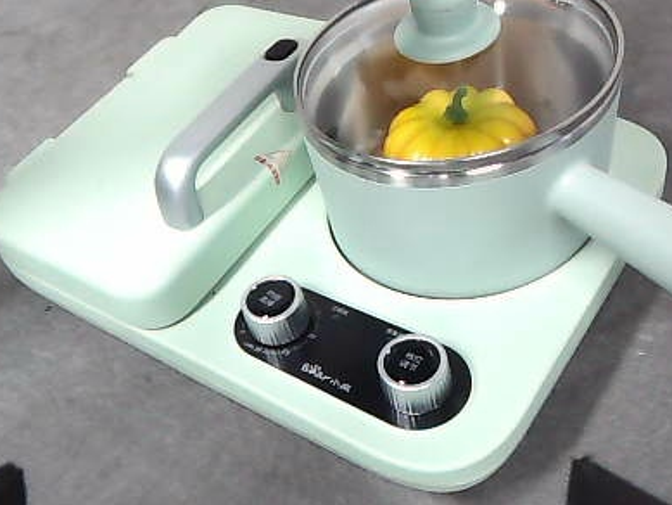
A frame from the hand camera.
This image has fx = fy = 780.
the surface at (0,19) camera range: 86 cm
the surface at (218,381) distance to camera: 41 cm
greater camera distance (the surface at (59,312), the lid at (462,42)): The surface at (59,312)
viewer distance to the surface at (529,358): 37 cm
